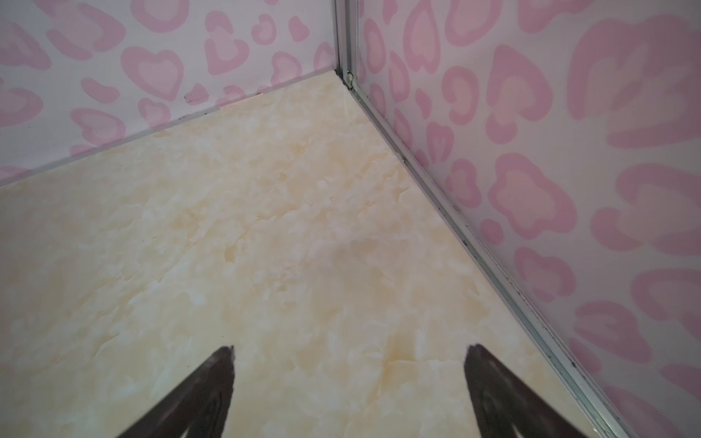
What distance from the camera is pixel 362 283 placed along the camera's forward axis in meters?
0.26

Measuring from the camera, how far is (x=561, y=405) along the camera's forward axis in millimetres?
206

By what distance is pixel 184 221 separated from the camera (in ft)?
0.99

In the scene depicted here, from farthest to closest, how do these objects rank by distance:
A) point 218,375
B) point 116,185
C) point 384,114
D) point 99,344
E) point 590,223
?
point 384,114 > point 116,185 > point 99,344 > point 590,223 > point 218,375

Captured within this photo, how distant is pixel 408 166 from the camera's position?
39.1 cm

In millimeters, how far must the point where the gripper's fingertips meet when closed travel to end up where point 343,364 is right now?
153

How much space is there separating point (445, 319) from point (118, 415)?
304 millimetres

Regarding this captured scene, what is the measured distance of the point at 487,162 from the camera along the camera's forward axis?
276 mm

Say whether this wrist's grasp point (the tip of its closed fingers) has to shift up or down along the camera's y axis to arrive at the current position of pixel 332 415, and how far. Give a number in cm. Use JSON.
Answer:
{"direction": "down", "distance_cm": 10.8}

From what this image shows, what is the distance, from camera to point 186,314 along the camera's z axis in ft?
0.82

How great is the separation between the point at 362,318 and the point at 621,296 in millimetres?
219

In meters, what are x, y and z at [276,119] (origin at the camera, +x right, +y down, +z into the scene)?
(-0.111, -0.145, 0.382)

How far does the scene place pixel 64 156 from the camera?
0.38m

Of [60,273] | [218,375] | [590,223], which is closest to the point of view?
[218,375]

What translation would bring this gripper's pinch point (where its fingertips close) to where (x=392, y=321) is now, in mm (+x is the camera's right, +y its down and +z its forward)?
(45, 43, 149)

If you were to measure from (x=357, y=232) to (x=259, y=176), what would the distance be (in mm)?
154

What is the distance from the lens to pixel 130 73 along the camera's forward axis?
346 mm

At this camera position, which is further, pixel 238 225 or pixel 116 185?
pixel 116 185

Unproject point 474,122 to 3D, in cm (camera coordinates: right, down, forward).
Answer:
(14.0, -10.1, 27.1)

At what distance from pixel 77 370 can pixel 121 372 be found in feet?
0.14

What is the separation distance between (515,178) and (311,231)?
0.737 ft

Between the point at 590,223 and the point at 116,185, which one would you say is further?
the point at 116,185

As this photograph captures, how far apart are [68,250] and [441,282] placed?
426 millimetres

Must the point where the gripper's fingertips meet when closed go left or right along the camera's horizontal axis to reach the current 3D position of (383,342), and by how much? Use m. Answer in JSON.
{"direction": "right", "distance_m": 0.035}

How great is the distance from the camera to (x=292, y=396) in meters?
0.22

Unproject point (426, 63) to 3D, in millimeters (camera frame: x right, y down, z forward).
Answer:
(97, -180, 302)

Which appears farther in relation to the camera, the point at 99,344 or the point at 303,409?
the point at 99,344
